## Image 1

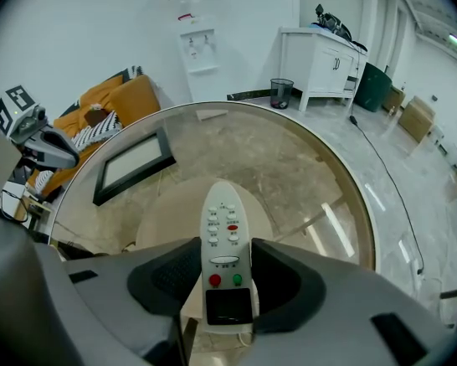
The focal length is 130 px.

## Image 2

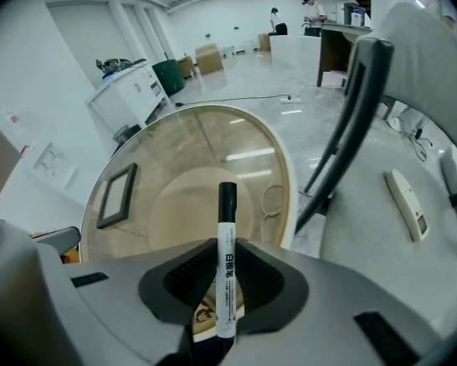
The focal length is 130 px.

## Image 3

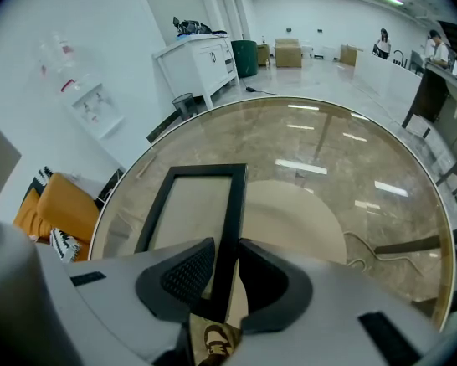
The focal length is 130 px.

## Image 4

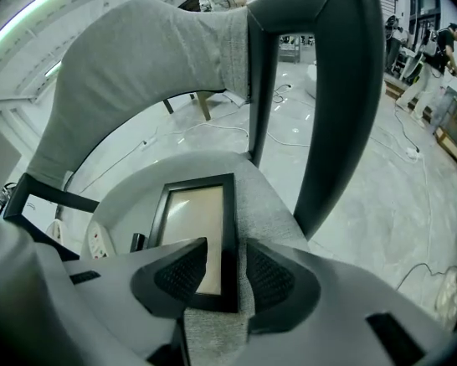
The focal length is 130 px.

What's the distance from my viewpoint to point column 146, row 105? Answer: approx. 232 millimetres
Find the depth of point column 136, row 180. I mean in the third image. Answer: approx. 234 millimetres
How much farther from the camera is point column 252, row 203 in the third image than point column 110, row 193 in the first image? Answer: 244 millimetres
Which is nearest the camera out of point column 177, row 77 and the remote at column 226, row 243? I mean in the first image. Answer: the remote at column 226, row 243
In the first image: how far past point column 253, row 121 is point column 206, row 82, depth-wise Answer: approx. 565 millimetres
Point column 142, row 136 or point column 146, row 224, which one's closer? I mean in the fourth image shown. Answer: point column 146, row 224
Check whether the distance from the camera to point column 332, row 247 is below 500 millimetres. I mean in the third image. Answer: yes
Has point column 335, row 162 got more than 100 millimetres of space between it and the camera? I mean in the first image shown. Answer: yes
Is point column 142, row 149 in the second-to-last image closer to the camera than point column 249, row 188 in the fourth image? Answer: no
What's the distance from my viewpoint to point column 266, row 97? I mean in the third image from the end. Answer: approx. 1178 millimetres
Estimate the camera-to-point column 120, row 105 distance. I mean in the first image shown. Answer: approx. 508 millimetres
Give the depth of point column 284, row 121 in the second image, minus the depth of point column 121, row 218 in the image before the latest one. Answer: 702 millimetres
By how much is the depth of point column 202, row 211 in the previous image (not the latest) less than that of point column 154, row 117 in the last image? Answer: 1434 millimetres
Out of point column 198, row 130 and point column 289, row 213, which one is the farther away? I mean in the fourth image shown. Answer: point column 198, row 130
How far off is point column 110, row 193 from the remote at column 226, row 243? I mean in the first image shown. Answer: approx. 191 millimetres
